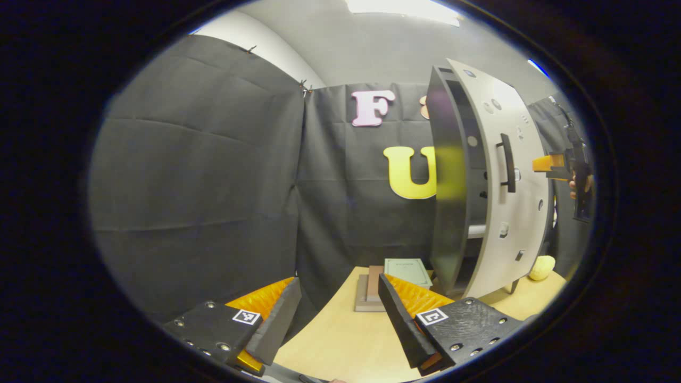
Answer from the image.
1. From the camera's point of view, is the spot at <465, 265> more than 0.3 m away? (Y/N)
Y
2. Judge whether the spot at <335, 309> lies more than 0.3 m away from the camera. (Y/N)
Y
3. Depth check: is the spot at <400, 240> in front of the spot at <332, 139> from the camera's point of view? (Y/N)
Y
